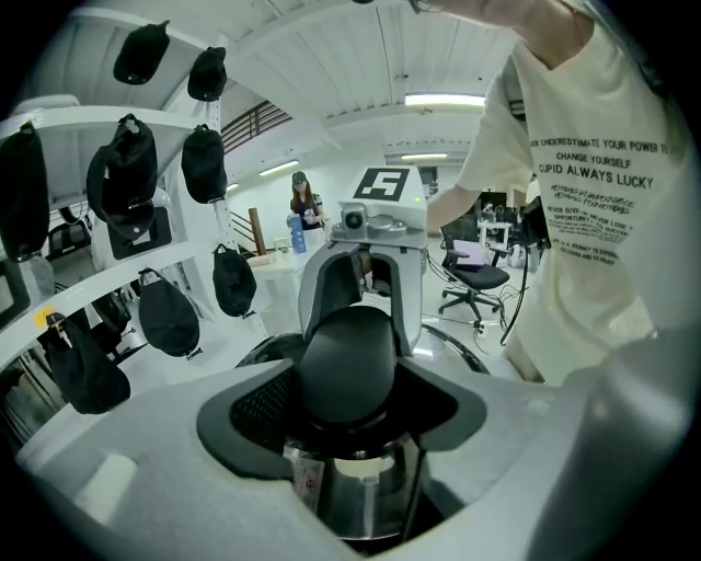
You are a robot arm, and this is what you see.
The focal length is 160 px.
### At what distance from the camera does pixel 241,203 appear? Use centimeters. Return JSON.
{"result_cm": 414.9}

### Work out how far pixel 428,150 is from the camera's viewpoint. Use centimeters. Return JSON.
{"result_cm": 349.3}

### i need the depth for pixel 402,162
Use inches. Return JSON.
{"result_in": 165.8}

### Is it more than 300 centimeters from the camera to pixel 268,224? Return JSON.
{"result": true}

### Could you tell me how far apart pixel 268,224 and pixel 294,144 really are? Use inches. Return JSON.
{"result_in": 85.0}

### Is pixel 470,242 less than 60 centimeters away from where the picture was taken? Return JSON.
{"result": false}

